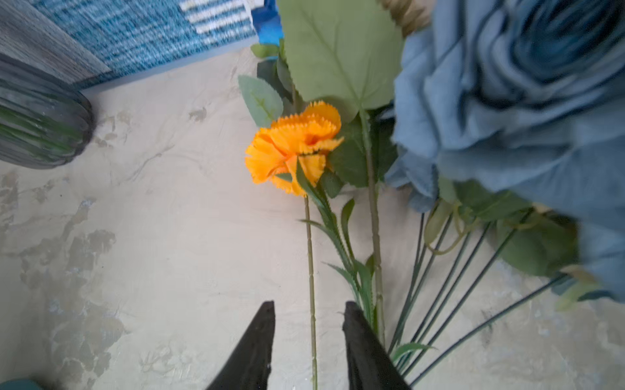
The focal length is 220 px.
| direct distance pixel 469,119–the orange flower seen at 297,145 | 2.9 in |
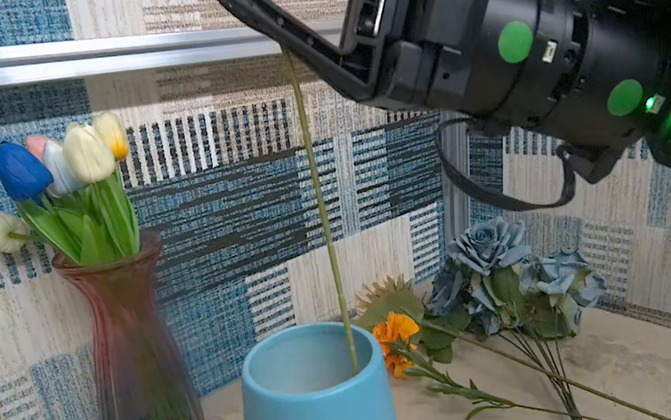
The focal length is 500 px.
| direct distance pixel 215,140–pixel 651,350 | 22.6 in |
